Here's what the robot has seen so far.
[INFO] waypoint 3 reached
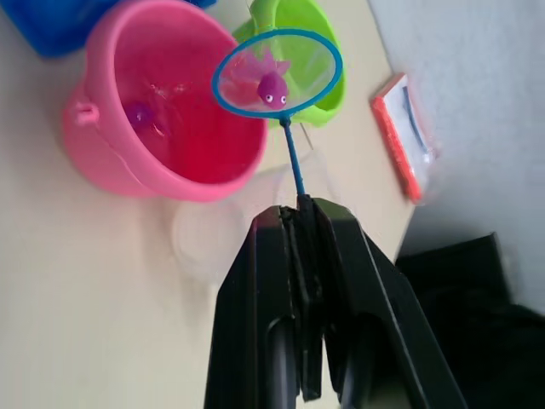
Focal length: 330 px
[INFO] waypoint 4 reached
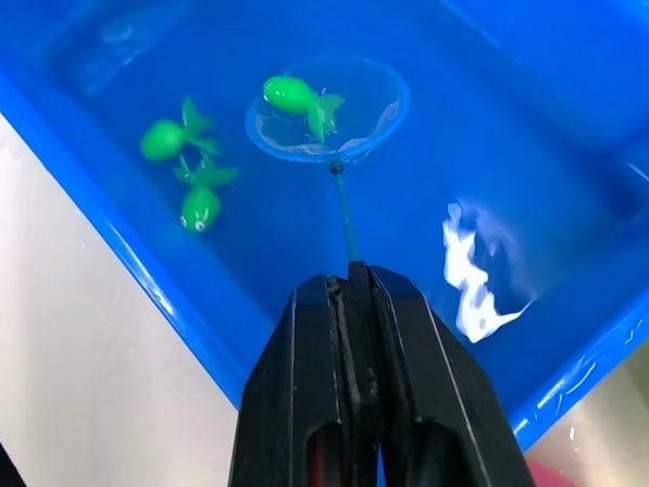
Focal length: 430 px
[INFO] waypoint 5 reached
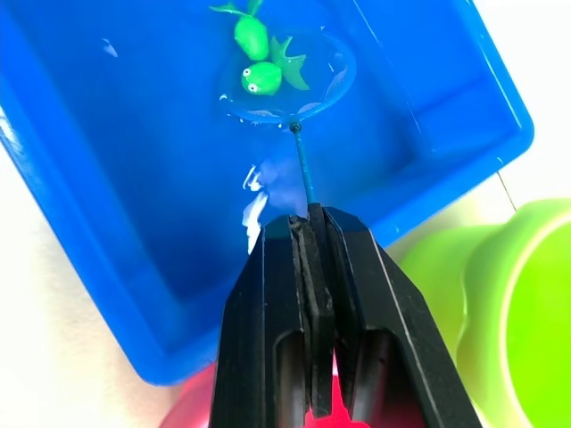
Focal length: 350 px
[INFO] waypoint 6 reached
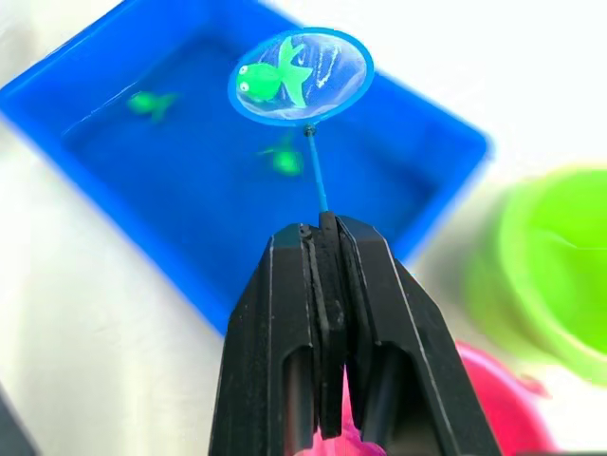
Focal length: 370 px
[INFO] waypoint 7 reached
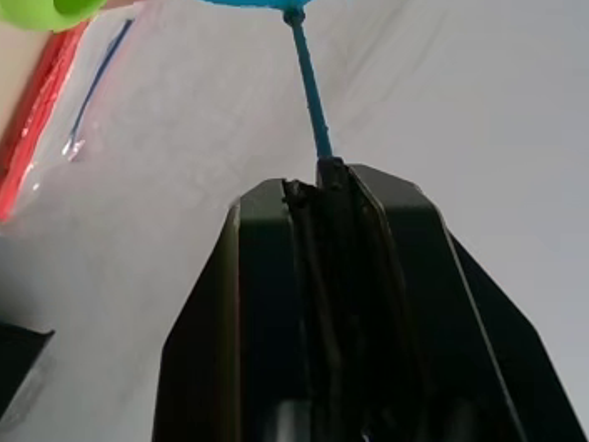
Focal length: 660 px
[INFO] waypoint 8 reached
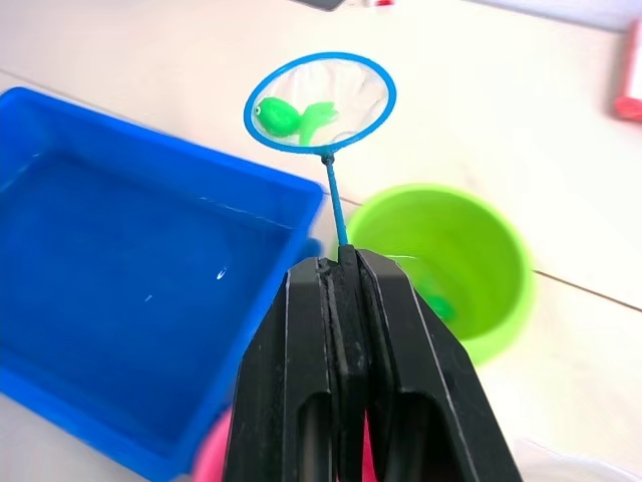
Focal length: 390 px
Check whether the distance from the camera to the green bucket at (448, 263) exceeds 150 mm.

Yes

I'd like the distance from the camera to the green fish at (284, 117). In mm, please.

191 mm

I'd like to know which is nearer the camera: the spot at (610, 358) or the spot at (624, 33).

The spot at (610, 358)

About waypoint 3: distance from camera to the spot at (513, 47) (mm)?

617 mm

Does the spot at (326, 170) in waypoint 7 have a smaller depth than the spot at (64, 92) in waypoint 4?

Yes

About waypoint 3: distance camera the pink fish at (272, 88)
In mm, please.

185 mm

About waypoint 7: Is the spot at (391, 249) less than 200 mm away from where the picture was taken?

Yes

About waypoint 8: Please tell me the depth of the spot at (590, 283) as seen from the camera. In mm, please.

306 mm

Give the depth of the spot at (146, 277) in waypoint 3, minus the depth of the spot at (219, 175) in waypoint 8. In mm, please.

-73 mm

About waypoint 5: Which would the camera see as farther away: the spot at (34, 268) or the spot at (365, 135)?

The spot at (365, 135)

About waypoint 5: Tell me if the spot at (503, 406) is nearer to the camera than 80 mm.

No

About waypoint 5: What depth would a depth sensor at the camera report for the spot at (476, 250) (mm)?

157 mm

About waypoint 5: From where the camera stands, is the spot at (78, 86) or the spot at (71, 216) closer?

The spot at (71, 216)

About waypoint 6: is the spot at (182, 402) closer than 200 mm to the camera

No

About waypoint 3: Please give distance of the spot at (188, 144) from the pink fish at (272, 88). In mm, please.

86 mm

